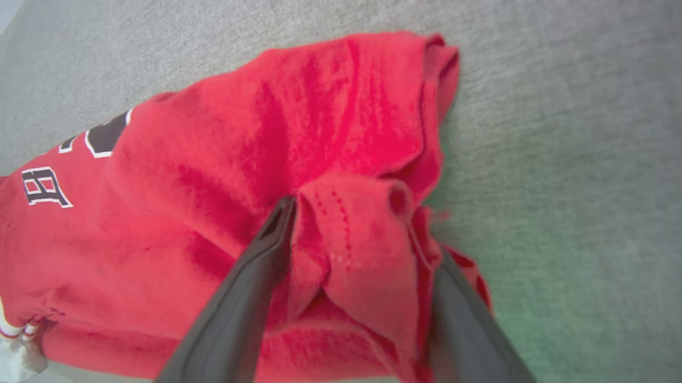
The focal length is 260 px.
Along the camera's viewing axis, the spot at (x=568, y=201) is 7.2 cm out.
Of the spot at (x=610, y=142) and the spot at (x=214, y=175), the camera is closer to the spot at (x=610, y=142).
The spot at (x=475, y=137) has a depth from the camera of 8.1 cm.
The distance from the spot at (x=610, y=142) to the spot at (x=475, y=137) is 3.5 cm.
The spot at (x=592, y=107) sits 6.9 cm from the camera.
